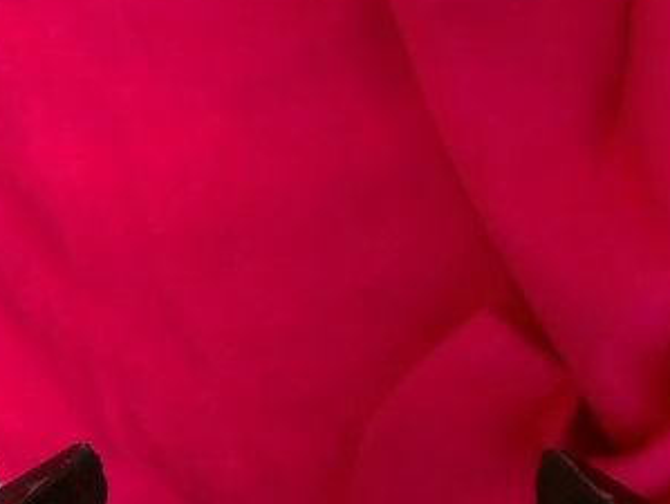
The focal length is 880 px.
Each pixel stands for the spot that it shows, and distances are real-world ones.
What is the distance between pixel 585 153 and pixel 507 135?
0.015 metres

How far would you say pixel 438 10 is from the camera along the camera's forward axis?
0.167 meters

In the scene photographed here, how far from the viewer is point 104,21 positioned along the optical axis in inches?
6.50

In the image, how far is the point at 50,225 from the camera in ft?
0.552

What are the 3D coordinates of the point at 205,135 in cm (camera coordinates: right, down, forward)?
(-2.5, -2.2, 16.9)

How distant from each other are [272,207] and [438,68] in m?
0.040

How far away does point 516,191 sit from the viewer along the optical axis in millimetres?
165

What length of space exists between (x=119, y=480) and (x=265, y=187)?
0.066 metres

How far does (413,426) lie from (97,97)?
3.43 inches

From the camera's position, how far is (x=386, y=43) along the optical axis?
0.170 metres

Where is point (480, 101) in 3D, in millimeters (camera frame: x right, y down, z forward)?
(27, -27, 167)

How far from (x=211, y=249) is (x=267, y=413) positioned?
0.035 m

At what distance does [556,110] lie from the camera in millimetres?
169

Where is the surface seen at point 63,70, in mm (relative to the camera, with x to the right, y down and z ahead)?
(-50, -33, 165)

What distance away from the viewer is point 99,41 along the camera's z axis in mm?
165

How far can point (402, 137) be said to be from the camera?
172 millimetres

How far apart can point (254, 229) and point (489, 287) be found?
48 millimetres

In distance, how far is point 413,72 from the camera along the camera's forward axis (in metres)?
0.171
